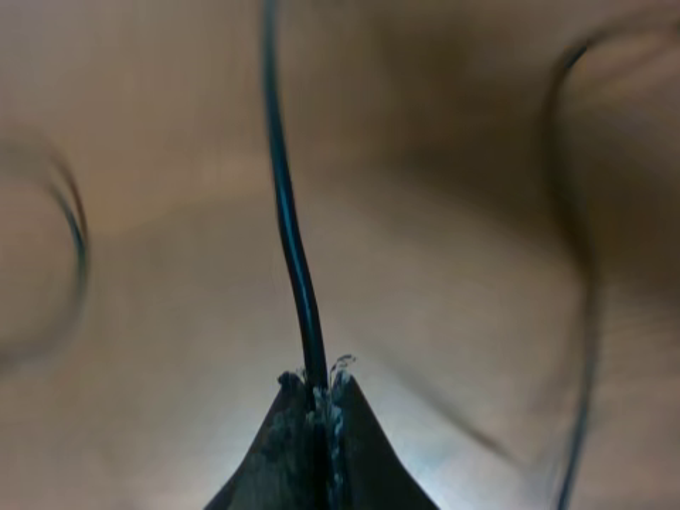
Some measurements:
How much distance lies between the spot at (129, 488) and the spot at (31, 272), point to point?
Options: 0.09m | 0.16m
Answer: 0.16m
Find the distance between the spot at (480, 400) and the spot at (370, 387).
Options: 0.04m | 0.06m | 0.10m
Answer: 0.06m
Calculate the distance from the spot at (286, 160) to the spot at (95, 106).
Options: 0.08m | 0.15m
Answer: 0.15m
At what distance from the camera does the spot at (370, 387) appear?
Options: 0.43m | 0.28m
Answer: 0.28m
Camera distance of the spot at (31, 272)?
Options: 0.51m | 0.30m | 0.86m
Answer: 0.30m
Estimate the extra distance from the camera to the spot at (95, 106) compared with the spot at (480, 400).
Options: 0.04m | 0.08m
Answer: 0.04m
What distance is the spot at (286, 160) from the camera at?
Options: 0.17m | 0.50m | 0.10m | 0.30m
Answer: 0.30m
